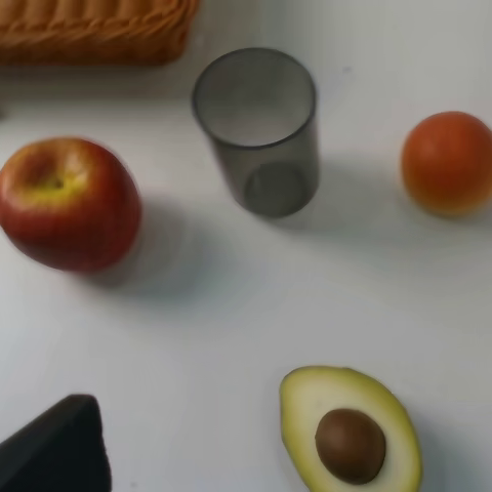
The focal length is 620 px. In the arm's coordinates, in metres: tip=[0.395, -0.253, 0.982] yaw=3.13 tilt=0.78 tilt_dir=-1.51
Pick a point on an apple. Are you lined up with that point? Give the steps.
Apple: at (69, 203)
Where the gripper would land if it went straight down: (347, 461)
Error right in the picture ≈ -0.149 m
Error up in the picture ≈ 0.132 m
Picture right, in the arm's axes = (cos(yaw), sin(yaw)) = (cos(3.13), sin(3.13)) = (-1.000, 0.012)
Picture up, in the arm's axes = (-sin(yaw), cos(yaw)) = (-0.012, -1.000)
Move = error right * picture right + error up * picture up = -0.149 * (-1.000, 0.012) + 0.132 * (-0.012, -1.000) = (0.147, -0.134) m
Target = tip + move = (0.395, -0.253) + (0.147, -0.134) = (0.542, -0.387) m
Length of the move = sqrt(0.147^2 + (-0.134)^2) = 0.199 m
Lined up (within 0.02 m)? 0.199 >= 0.02, so no
